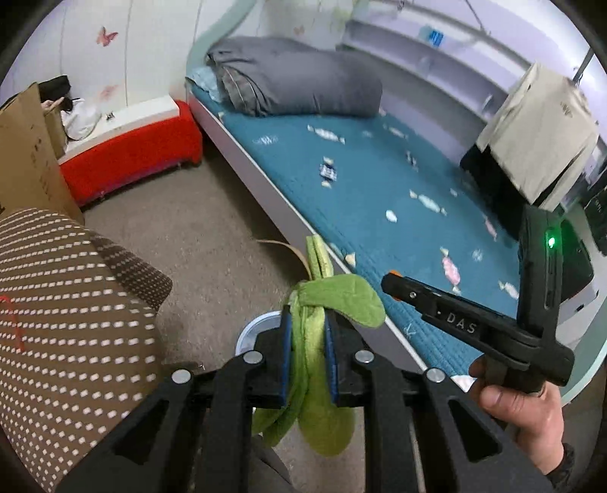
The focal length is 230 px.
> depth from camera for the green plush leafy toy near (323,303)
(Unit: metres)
Approx. 0.114m.
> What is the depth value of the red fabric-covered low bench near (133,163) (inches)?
Approx. 34.6in.
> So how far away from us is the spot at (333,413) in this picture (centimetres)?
Approx. 8.1cm.
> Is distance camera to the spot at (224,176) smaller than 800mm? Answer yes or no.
No.
